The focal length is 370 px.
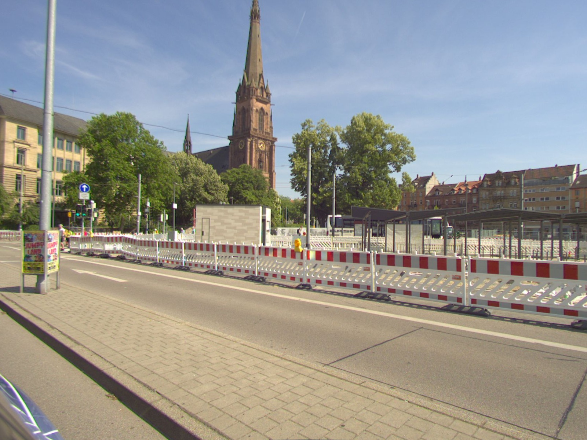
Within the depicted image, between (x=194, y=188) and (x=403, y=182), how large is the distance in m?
37.8

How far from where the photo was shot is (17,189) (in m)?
65.4

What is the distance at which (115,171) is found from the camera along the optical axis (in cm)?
5892

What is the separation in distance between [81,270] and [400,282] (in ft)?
37.6

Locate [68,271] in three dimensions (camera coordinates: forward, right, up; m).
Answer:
(13.22, -7.84, -1.76)

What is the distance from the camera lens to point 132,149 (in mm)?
60714

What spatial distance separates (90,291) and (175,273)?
5251mm

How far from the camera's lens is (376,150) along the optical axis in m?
59.2

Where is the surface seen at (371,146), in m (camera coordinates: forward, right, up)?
(55.09, 11.94, 10.81)

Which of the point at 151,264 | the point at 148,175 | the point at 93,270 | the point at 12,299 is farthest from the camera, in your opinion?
the point at 148,175

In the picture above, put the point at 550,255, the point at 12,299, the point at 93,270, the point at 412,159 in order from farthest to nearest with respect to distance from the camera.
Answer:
1. the point at 412,159
2. the point at 550,255
3. the point at 93,270
4. the point at 12,299

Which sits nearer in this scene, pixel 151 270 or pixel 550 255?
pixel 151 270

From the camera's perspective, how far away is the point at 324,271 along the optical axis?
1354 centimetres

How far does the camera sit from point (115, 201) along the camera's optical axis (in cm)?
6470

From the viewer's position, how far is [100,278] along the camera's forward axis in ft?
36.8

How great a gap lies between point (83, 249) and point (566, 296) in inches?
951

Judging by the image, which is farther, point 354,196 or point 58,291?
point 354,196

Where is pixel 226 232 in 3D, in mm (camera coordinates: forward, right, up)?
(20438, -3667, -683)

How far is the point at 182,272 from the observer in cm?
1354

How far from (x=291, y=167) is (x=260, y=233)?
46148 millimetres

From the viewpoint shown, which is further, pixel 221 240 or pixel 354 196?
pixel 354 196

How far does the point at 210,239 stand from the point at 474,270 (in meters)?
15.8

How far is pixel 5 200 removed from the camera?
5805cm
